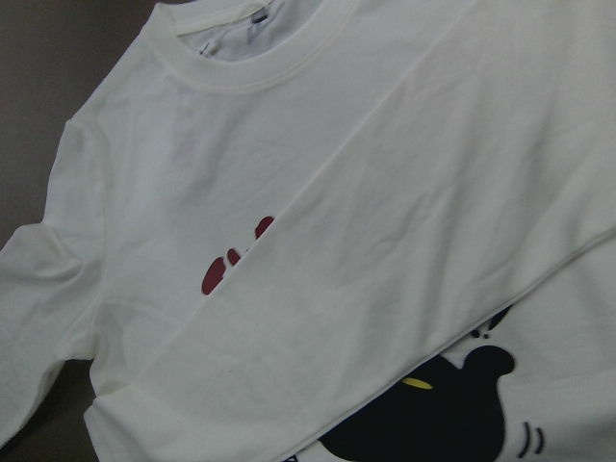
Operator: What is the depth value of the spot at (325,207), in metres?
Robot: The spot at (325,207) sits about 0.315 metres away.
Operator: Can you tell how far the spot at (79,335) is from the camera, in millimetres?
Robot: Estimated at 398 millimetres.
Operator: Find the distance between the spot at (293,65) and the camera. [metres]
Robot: About 0.328 metres.
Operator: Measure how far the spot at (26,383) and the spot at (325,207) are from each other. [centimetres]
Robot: Looks like 34.6 centimetres.
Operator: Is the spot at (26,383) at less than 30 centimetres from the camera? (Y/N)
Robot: N
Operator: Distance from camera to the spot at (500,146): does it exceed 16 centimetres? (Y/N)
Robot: Y
